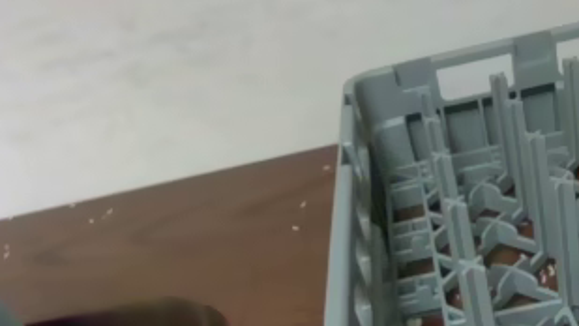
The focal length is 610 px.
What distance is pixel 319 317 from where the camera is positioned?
0.38 meters

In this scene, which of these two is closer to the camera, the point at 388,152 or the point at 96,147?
the point at 388,152

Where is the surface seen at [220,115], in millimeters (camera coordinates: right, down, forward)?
(-64, -45, 622)

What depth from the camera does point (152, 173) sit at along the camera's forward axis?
0.66 meters

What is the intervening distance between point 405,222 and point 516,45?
0.16 meters

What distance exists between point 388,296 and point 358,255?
53 mm

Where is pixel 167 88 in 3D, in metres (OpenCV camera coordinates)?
(-0.112, -0.069, 0.619)

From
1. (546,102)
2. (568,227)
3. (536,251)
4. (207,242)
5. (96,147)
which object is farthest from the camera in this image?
(96,147)

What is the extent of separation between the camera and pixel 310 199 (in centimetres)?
53.2

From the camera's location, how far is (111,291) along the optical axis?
49.5 cm

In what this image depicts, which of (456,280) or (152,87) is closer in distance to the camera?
(456,280)

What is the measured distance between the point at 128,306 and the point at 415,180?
0.750ft

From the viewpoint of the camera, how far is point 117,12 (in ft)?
1.95

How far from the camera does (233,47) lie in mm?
593

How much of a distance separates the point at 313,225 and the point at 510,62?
0.696 feet

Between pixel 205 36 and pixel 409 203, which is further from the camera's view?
pixel 205 36

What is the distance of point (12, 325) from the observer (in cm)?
41.5

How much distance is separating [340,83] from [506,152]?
0.21 m

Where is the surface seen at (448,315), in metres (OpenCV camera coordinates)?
(0.089, 0.086, 0.327)

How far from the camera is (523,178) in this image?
1.307 ft

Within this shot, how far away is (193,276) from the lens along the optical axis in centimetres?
47.6

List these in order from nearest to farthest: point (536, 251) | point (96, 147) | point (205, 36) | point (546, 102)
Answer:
point (536, 251) → point (546, 102) → point (205, 36) → point (96, 147)

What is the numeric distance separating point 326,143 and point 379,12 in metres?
0.14
